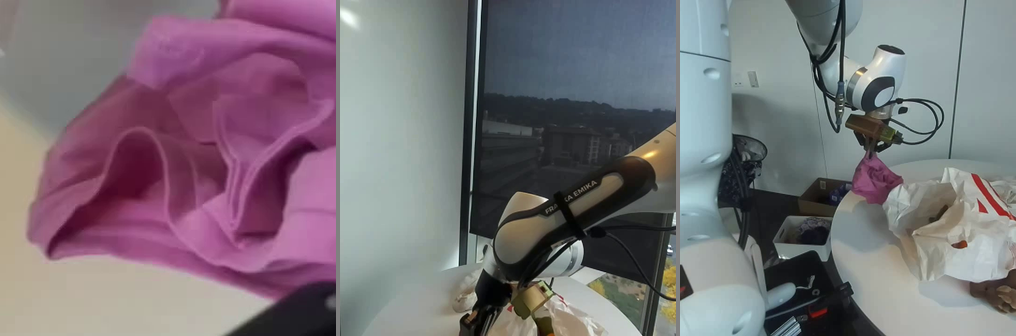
Prompt: Work out how far the spot at (70, 15) is from the camera's viewpoint. Measure in millimetres. A rough figure will do. Number only.
Response: 392

Prompt: Work out how far the spot at (328, 299) is from the camera's viewpoint. Measure in millimetres. A rough figure will do. Number only.
Response: 113

Prompt: Work out how far the spot at (30, 196) is from the camera's viewpoint. Measure in millimetres. A rough figure will do. Number only.
Response: 442

Prompt: Work out how far the spot at (123, 292) is from the camera's viewpoint. Measure in millimetres. A rough figure will do. Number only.
Response: 481

